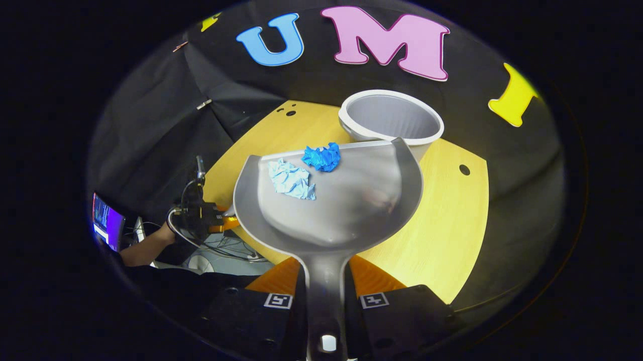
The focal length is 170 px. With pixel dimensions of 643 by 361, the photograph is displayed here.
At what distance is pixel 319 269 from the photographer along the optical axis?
101 mm

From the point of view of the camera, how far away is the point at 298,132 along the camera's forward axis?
527mm

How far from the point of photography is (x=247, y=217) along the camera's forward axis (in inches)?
5.92

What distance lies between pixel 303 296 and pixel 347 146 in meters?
0.18

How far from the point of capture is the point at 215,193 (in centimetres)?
45.9

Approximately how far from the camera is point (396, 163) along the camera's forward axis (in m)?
0.18

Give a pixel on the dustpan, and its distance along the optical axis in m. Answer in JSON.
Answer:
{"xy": [331, 210], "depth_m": 0.174}

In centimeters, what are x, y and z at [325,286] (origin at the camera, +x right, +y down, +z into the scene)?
(0.2, 7.7, 8.7)

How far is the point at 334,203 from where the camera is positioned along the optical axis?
17.7cm

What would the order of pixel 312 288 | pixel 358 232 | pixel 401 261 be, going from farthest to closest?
pixel 401 261 → pixel 358 232 → pixel 312 288

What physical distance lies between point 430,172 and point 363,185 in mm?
343

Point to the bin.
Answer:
(391,116)

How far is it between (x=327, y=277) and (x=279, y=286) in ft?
0.11

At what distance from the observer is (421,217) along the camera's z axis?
13.80 inches

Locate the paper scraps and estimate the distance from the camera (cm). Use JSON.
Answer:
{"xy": [321, 156], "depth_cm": 19.0}

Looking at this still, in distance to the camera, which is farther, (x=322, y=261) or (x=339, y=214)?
(x=339, y=214)

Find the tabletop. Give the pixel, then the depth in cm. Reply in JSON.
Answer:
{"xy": [452, 210], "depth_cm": 33.8}

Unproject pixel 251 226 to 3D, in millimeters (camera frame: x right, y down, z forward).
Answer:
(-69, 48, 143)

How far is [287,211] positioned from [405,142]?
16.6 cm

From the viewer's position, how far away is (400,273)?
29.6 cm

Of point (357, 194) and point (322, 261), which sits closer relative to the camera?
point (322, 261)
